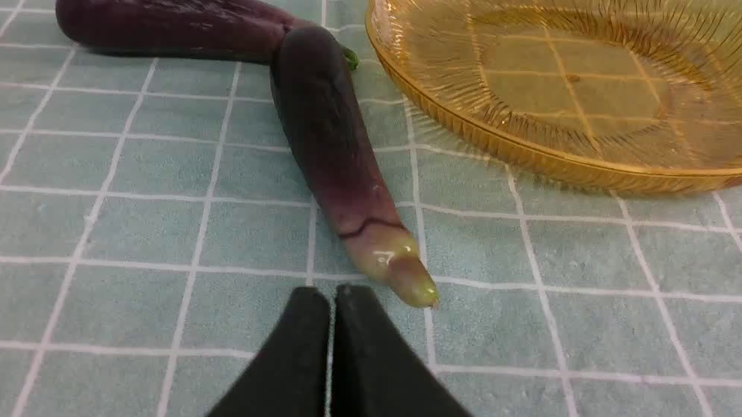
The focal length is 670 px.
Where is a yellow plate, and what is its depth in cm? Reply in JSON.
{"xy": [594, 54], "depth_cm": 40.7}
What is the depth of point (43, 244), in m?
0.28
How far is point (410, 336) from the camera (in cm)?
25.2
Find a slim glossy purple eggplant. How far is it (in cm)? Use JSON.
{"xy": [311, 81], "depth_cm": 30.4}
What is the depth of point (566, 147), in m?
0.34
